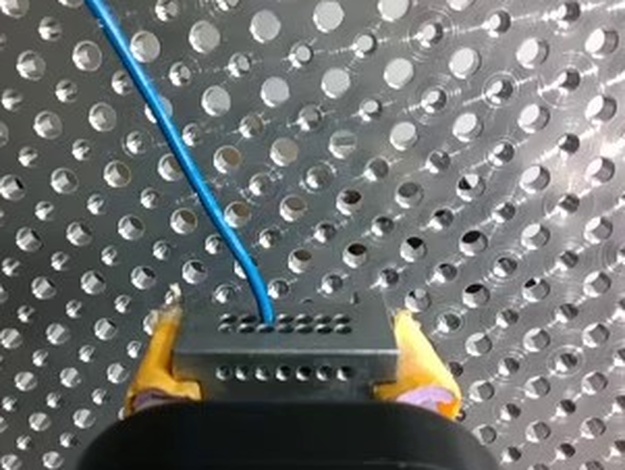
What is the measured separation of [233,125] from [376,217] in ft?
0.19

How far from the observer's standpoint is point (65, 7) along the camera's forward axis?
0.656ft

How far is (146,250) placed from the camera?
22.8cm

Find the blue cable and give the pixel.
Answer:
(175, 140)

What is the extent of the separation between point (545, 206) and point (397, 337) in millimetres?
111

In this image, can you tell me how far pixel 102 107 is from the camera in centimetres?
21.1

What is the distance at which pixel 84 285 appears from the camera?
0.23 m

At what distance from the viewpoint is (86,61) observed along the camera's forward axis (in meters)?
0.21

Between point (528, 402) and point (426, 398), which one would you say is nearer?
point (426, 398)

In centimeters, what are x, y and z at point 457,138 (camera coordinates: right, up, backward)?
(4.7, 3.1, -20.8)

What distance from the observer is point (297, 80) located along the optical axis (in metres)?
0.20

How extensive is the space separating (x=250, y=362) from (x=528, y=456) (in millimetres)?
176

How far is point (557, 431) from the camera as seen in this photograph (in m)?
0.24

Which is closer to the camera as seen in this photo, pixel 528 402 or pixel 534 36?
pixel 534 36

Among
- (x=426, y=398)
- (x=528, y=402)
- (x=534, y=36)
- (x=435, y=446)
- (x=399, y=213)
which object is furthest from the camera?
(x=528, y=402)

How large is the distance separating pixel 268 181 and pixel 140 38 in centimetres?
6.3

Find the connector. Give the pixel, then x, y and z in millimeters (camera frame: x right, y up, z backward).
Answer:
[285,344], at (-5, -21, -117)

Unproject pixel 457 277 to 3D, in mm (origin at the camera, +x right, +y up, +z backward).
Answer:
(51, -15, -225)

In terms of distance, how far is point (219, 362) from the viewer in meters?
0.12
